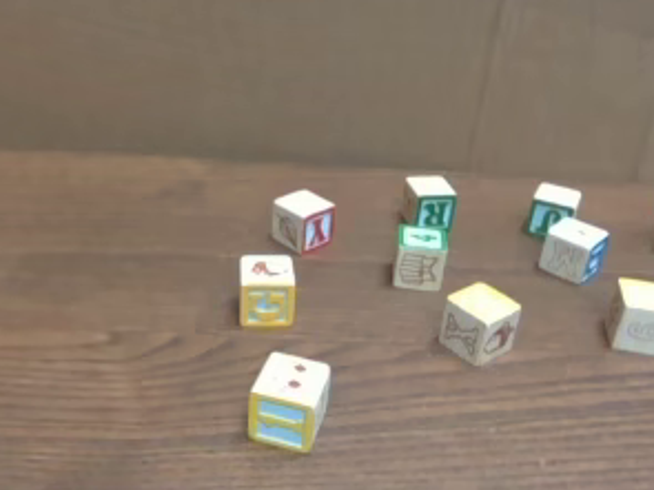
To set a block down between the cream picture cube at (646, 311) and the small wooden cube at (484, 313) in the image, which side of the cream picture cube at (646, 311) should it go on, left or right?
left

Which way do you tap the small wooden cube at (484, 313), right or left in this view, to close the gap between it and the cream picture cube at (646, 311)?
right

